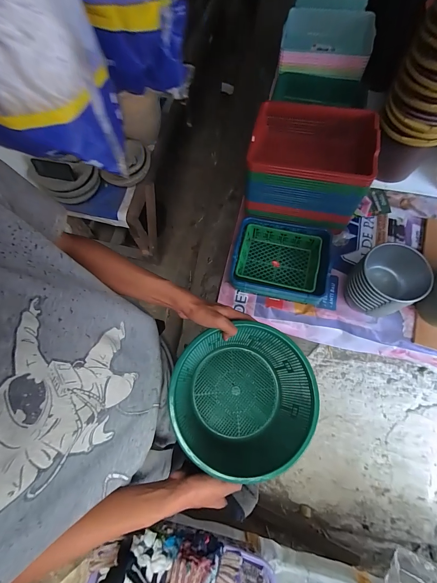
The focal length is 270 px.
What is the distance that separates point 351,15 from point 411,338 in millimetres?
1210

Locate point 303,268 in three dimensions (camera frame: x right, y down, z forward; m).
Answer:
(0.317, -0.087, 1.026)

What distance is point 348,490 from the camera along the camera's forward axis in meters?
1.16

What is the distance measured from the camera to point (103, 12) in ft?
0.50

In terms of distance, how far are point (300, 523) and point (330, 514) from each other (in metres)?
0.13

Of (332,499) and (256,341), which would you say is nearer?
(256,341)

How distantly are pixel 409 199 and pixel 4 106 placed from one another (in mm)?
1374

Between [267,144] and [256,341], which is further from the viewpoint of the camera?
[267,144]

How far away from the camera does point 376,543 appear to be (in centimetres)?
108.7

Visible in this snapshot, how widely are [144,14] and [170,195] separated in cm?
158.4

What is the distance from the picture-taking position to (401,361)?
132.3 cm

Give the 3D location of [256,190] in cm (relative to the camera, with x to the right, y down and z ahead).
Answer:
(12.5, -33.6, 90.8)

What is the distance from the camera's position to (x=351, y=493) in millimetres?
1153

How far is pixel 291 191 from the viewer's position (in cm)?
88.4

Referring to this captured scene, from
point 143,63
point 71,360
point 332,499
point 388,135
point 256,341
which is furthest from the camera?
point 332,499

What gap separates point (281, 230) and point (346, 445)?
1.00 m

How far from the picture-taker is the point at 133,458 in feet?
1.39

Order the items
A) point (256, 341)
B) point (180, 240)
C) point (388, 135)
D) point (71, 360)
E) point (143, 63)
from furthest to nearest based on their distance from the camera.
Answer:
point (180, 240), point (388, 135), point (256, 341), point (71, 360), point (143, 63)

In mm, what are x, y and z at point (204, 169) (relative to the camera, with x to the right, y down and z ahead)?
(-89, -801, 1796)

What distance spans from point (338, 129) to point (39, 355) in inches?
41.30

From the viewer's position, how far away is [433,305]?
2.998ft

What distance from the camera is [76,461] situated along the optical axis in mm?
326

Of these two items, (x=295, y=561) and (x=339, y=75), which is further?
(x=339, y=75)
